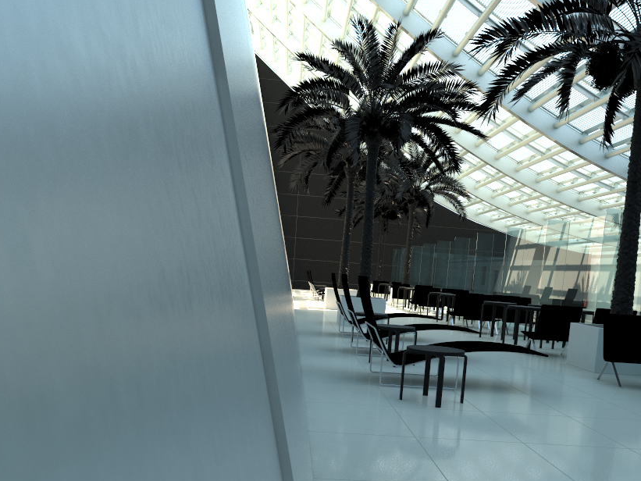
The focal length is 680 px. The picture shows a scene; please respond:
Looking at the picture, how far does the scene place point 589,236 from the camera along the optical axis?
14.2 m

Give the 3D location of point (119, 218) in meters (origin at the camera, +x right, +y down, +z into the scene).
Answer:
(-0.10, -0.01, 0.33)

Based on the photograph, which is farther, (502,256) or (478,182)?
(478,182)

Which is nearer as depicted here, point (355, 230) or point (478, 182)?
point (478, 182)

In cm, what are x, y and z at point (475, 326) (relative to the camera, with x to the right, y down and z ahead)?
(412, 226, 1797)

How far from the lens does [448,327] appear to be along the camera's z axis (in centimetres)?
1012

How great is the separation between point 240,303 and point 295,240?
3942 centimetres

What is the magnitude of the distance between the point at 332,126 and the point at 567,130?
7370mm

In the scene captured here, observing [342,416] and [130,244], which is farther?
[342,416]

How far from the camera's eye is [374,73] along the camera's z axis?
1521cm

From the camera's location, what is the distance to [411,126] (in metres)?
15.7

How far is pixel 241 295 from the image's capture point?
1.00 metres

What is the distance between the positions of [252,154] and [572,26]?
9.44 metres

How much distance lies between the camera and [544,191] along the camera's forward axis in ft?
92.4

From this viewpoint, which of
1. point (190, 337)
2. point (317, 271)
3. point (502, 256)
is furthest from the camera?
point (317, 271)

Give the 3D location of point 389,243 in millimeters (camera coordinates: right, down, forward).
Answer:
(4088, 197, 40544)

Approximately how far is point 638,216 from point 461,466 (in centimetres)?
726

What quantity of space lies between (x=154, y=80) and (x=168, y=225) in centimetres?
12

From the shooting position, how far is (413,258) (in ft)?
106

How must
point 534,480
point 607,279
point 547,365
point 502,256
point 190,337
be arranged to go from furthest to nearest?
point 502,256 > point 607,279 > point 547,365 > point 534,480 > point 190,337

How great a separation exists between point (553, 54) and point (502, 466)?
26.7ft

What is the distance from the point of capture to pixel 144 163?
0.42 meters

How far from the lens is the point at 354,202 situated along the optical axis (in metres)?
38.6
